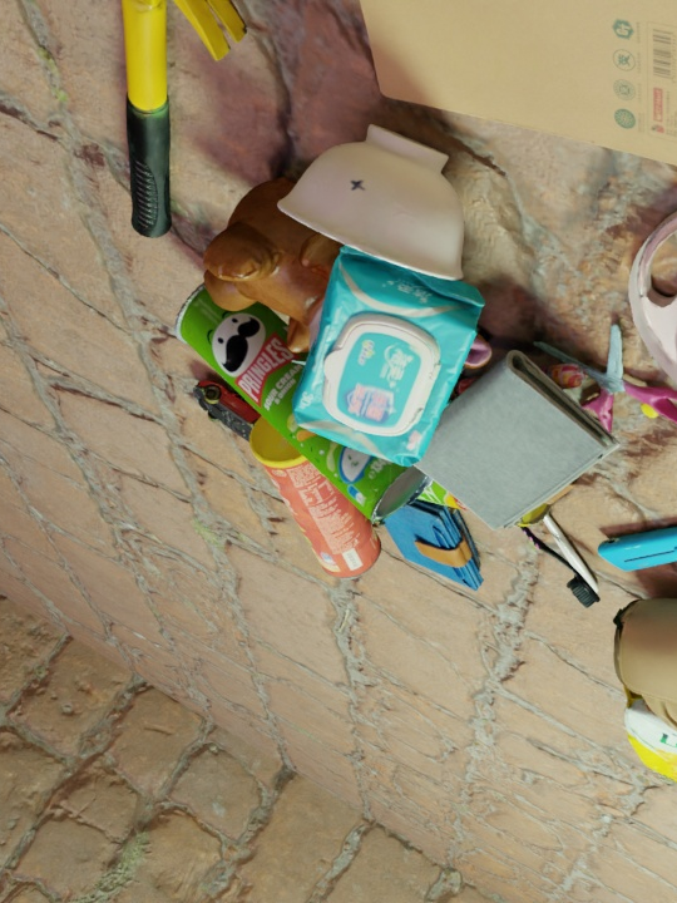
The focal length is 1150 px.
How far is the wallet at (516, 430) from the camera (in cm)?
81.0
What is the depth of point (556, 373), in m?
0.814
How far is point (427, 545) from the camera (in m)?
1.100
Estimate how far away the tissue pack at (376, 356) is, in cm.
71.3
